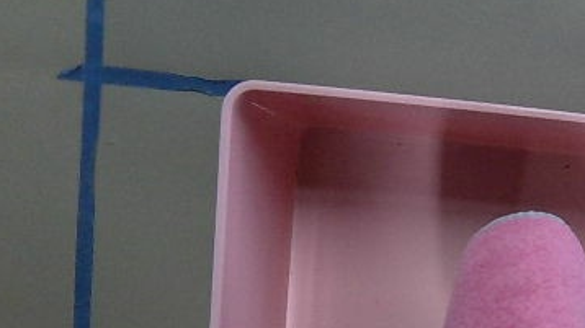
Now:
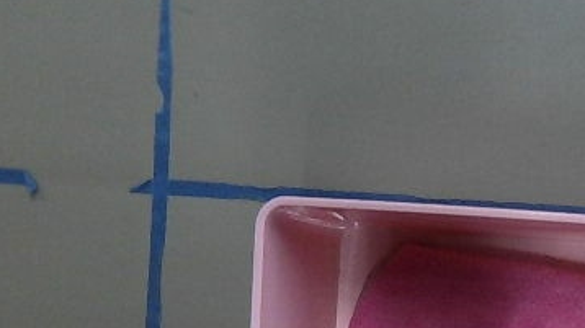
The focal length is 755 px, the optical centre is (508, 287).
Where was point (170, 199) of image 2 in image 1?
[104, 88]
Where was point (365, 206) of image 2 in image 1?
[339, 94]
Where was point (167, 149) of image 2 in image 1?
[101, 31]
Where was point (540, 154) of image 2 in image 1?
[511, 57]
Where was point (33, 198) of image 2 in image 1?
out of view
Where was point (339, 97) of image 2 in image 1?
out of view
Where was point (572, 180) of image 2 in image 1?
[543, 86]
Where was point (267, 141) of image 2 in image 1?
[216, 28]
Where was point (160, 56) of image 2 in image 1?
out of view
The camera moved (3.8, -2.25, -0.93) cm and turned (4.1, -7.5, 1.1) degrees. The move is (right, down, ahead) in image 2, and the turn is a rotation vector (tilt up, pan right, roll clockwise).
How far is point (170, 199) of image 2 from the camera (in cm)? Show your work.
Match in image 1: (104, 88)
Lens distortion: small
With the camera's turn undone = (104, 88) rotated by (-4.1, 7.5, -1.1) degrees = (226, 161)
Shift in x = 226 - 170 = 56 px
Pixels from centre = 226 - 508 = -282 px
Depth = (focal length * move right - pixels from centre * move ahead) / shift = (755 * 3.8 - (-282) * (-0.93)) / 56 = (2869 - 262.26) / 56 = 2606.74 / 56 = 46.5 cm
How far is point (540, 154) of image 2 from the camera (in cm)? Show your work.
Match in image 1: (511, 57)
Lens distortion: small
With the camera's turn undone = (511, 57) rotated by (-4.1, 7.5, -1.1) degrees = (606, 112)
Shift in x = 606 - 540 = 66 px
Pixels from centre = 606 - 508 = 98 px
Depth = (focal length * move right - pixels from centre * move ahead) / shift = (755 * 3.8 - 98 * (-0.93)) / 66 = (2869 - (-91.14)) / 66 = 2960.14 / 66 = 44.9 cm
